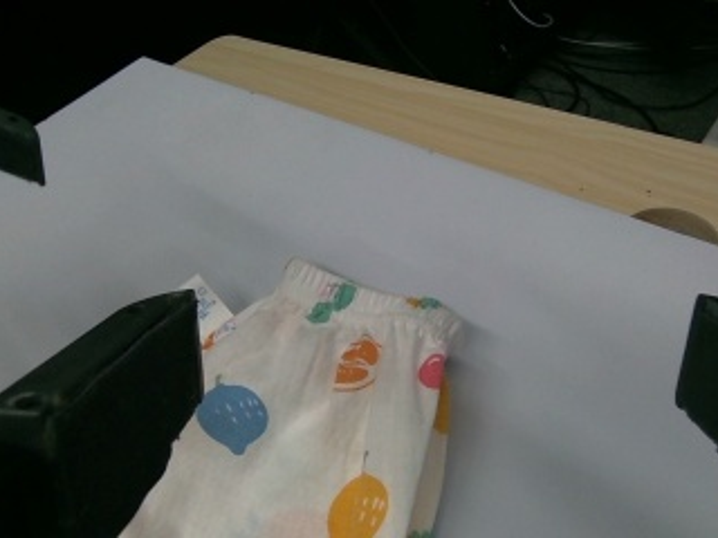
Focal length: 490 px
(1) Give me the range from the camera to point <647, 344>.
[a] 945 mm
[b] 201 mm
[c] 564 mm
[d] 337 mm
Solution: [b]
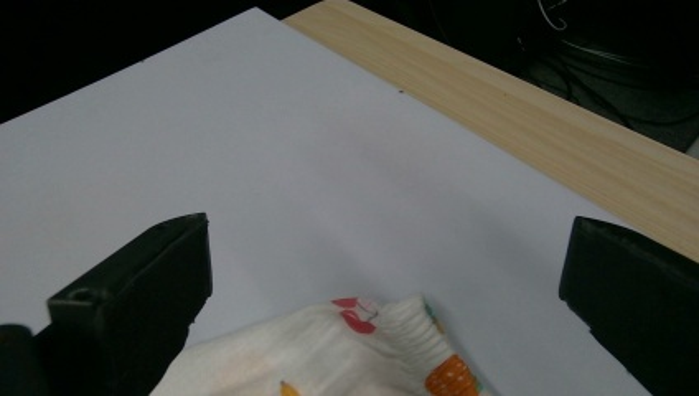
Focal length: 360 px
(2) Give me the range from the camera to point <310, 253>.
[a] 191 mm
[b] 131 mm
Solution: [a]
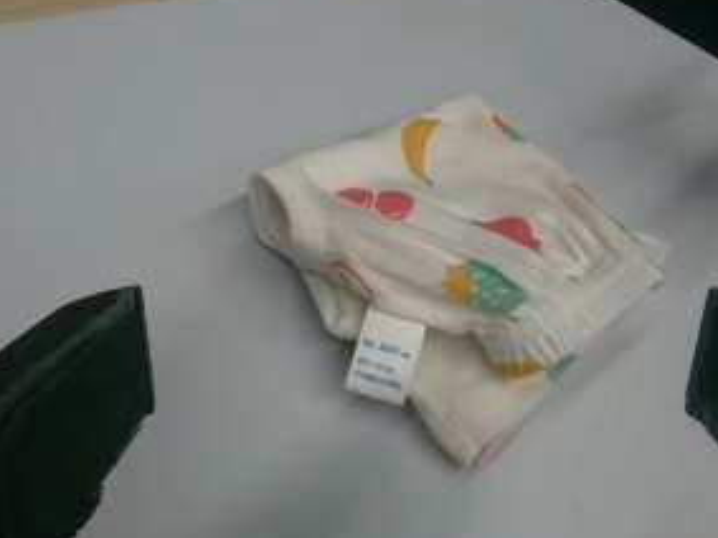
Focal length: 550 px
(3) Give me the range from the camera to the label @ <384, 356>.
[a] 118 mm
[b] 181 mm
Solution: [b]
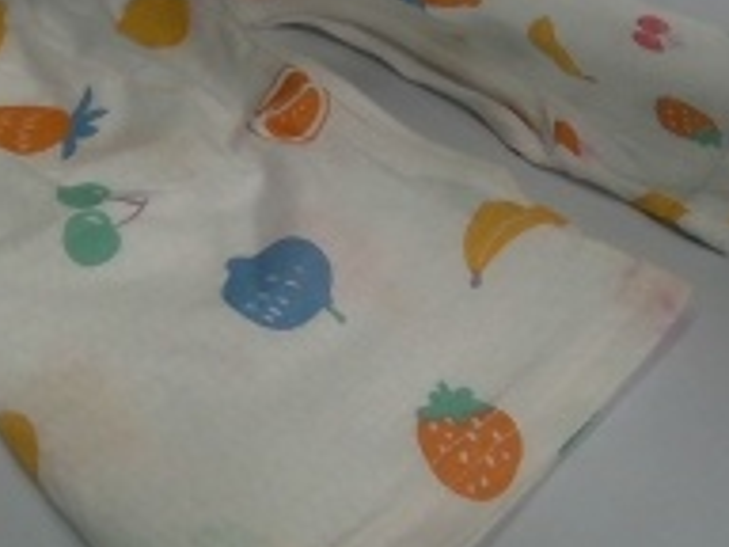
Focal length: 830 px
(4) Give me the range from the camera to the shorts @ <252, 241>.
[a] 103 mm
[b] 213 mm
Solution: [b]
